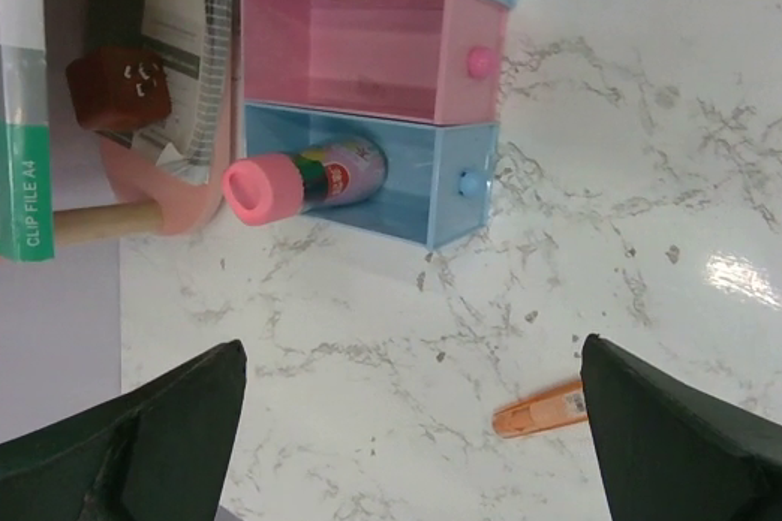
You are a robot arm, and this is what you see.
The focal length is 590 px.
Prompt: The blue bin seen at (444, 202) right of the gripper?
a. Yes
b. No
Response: a. Yes

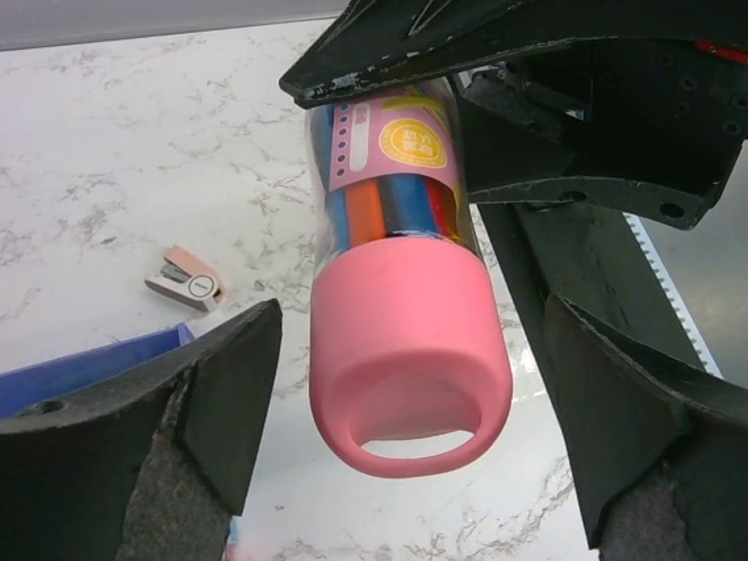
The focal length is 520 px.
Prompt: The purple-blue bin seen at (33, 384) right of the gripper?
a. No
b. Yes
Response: a. No

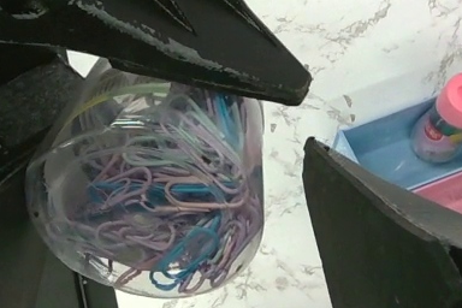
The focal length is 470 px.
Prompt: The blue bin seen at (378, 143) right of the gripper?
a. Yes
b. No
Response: a. Yes

